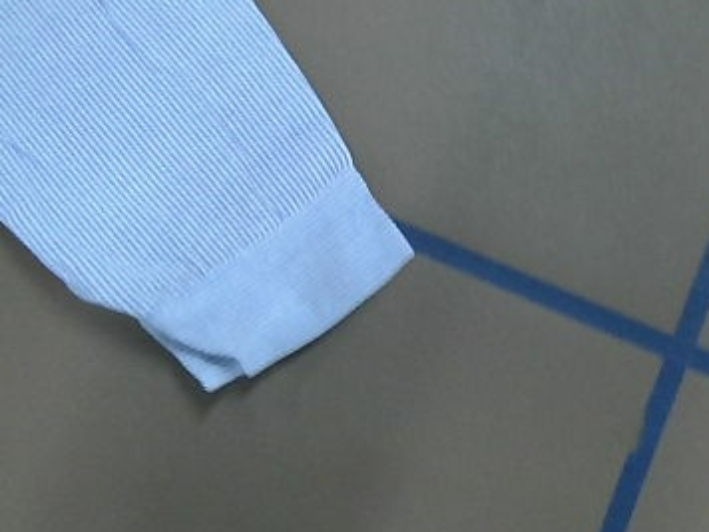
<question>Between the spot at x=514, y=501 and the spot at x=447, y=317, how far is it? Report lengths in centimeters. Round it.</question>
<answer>8</answer>
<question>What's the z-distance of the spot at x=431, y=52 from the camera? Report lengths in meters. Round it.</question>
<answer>0.40</answer>
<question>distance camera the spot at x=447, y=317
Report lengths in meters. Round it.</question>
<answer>0.37</answer>
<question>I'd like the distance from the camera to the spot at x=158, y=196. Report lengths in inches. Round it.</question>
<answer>15</answer>
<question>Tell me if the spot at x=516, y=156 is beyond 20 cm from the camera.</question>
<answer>yes</answer>
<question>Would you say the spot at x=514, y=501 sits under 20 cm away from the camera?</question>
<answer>no</answer>
